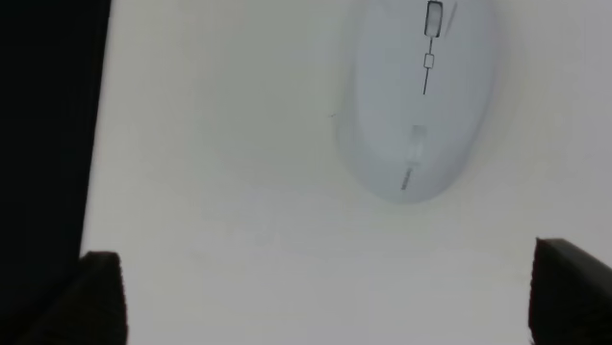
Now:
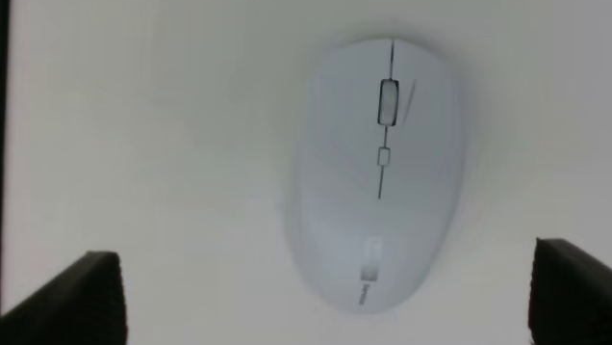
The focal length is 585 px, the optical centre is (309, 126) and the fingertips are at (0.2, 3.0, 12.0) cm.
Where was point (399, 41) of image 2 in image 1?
out of view
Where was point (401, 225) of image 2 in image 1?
[441, 121]
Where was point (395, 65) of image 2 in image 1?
out of view
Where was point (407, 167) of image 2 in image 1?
[446, 75]
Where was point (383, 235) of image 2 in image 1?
[425, 128]
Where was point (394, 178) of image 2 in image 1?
[437, 80]
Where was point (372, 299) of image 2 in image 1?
[413, 185]
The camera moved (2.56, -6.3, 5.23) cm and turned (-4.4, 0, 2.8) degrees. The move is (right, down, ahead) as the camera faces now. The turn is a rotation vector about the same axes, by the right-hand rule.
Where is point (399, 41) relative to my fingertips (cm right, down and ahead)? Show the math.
In image 1: out of view, so can't triangulate
Depth ≈ 20.9 cm
Right of the camera = (x − centre x) × depth ÷ focal length = (399 − 309) × 20.9 ÷ 585 = 3.2 cm
Down from the camera = (y − centre y) × depth ÷ focal length = (41 − 126) × 20.9 ÷ 585 = -3.0 cm
From the fingertips = (right, down, depth) − fingertips = (3.2, -3.0, 20.9) − (0.2, 3.0, 12.0) = (3.0, -6.0, 8.9) cm
Between the fingers? no
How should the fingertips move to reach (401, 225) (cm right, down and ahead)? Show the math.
In image 1: (441, 121)
Lens distortion: small
With the camera's turn undone = (441, 121) rotated by (4.4, 0, -2.8) degrees = (440, 69)
Disparity in y = 69 − 225 = -156 px
Pixels from centre = 69 − 126 = -57 px
Depth = (focal length × move down − pixels from centre × move ahead) ÷ disparity = (585 × (-6.3) − (-57) × 5.23) ÷ (-156) = (-3685.5 − (-298.11)) ÷ (-156) = -3387.39 ÷ (-156) = 21.7 cm
Right of the camera = (x − centre x) × depth ÷ focal length = (401 − 309) × 21.7 ÷ 585 = 3.4 cm
Down from the camera = (y − centre y) × depth ÷ focal length = (225 − 126) × 21.7 ÷ 585 = 3.7 cm
From the fingertips = (right, down, depth) − fingertips = (3.4, 3.7, 21.7) − (0.2, 3.0, 12.0) = (3.2, 0.7, 9.7) cm
Between the fingers? no
